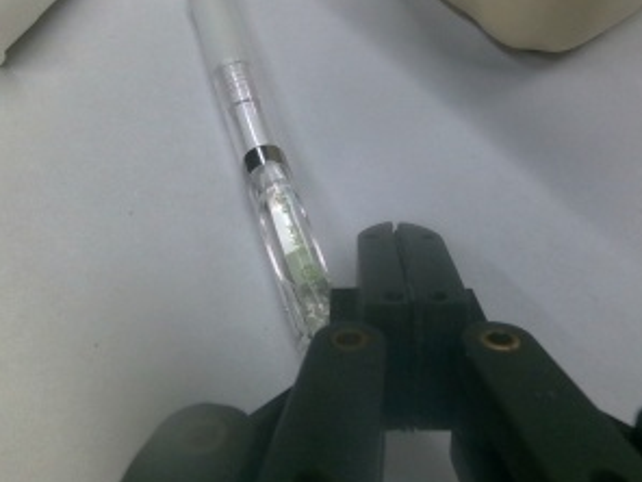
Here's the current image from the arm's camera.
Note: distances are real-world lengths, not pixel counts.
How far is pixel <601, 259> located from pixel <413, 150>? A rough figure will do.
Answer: 55 mm
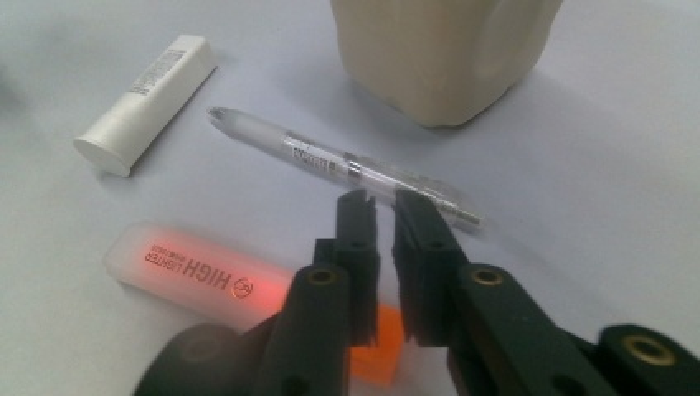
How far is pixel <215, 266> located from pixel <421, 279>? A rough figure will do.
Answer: 87 mm
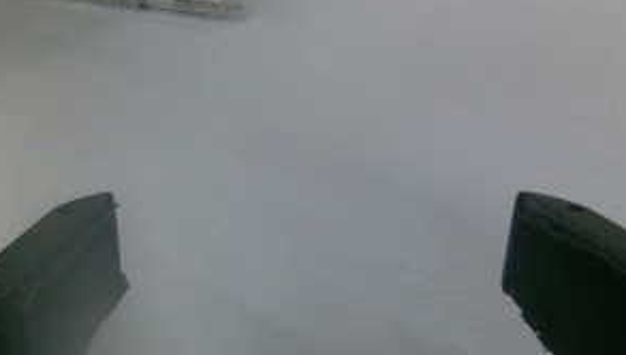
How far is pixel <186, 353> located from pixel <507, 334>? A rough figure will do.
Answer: 87 mm
